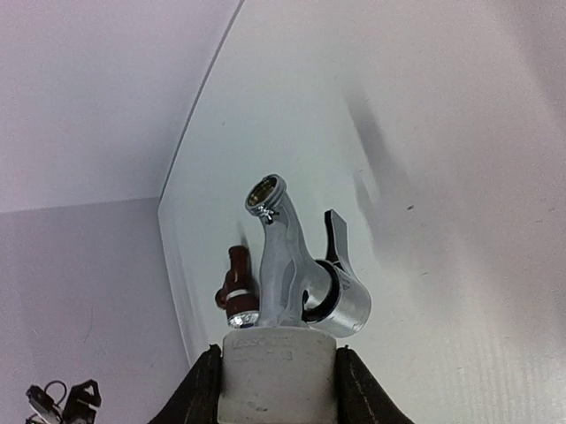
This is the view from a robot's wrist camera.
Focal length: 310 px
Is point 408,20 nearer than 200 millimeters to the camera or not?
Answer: Yes.
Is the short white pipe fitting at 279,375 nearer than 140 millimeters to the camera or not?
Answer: Yes.
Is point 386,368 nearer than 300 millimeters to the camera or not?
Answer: Yes.
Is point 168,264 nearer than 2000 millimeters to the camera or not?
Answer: Yes.
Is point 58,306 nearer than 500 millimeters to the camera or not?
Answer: No.
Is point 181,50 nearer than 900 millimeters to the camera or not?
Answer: Yes.
